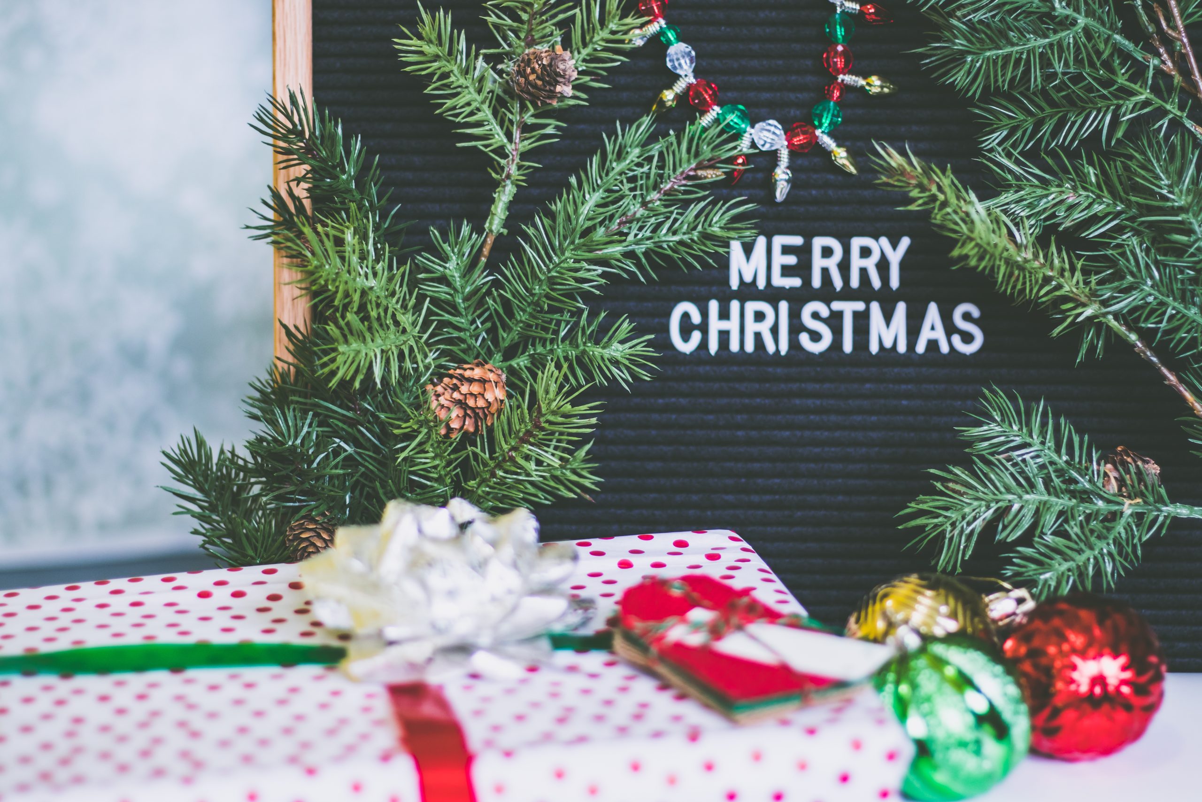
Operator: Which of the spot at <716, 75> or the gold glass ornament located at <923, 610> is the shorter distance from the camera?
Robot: The gold glass ornament located at <923, 610>.
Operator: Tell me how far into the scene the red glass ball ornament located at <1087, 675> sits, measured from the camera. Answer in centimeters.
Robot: 35.2 cm.
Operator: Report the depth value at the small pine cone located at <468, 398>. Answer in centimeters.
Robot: 45.2 cm.
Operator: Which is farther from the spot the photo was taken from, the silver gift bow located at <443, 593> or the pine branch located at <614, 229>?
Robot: The pine branch.
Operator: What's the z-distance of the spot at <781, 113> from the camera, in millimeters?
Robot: 495 mm.
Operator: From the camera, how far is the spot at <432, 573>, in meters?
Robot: 0.330 m.
